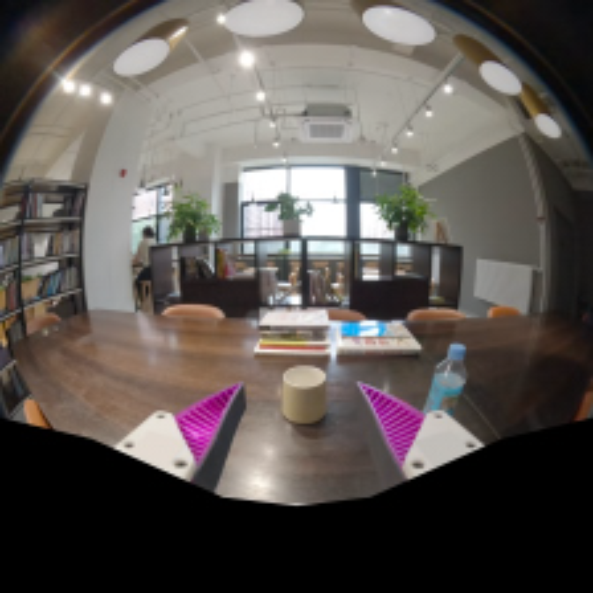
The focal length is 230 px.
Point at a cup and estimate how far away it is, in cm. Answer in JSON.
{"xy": [305, 395], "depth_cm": 38.6}
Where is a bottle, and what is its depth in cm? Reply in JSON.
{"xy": [448, 379], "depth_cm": 30.8}
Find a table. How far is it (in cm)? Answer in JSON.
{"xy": [133, 371], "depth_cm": 53.1}
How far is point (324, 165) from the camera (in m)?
6.197
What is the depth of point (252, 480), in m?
0.256
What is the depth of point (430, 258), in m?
1.842
